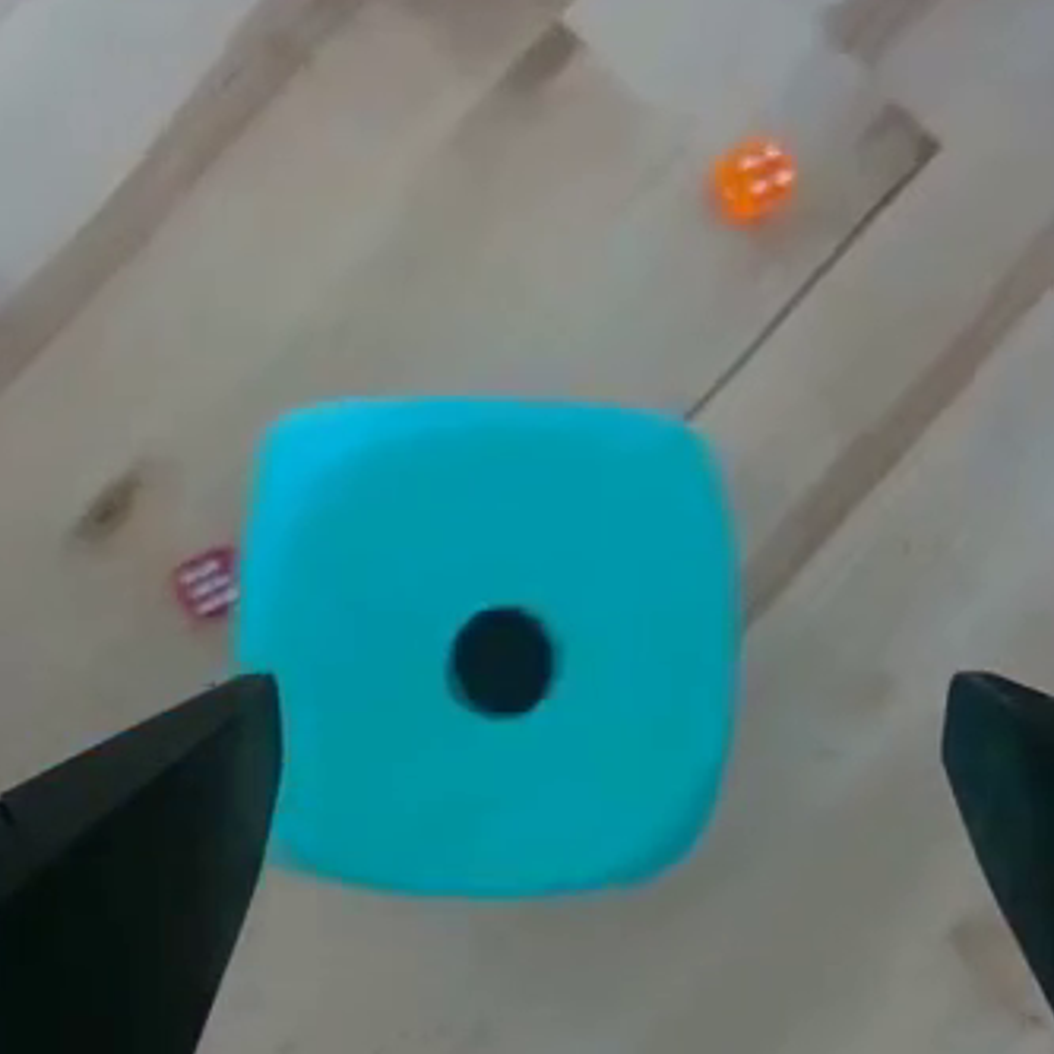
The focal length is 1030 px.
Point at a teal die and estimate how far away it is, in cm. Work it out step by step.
Location: (489, 571)
Endpoints: (238, 647), (739, 647)
Size in the image = 739 − 238 = 501 px
Actual size ≈ 7.9 cm
Depth = focal length × actual size / size in the image = 1030 × 7.9 / 501 = 16.2 cm
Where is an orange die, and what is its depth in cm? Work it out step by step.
Location: (754, 169)
Endpoints: (717, 204), (788, 157)
Size in the image = √((788 − 717)² + (204 − 157)²) = 85 px
Actual size ≈ 1.9 cm
Depth = focal length × actual size / size in the image = 1030 × 1.9 / 85 = 23.0 cm
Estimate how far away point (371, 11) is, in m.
0.235
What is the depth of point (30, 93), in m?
0.228
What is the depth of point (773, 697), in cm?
24.5
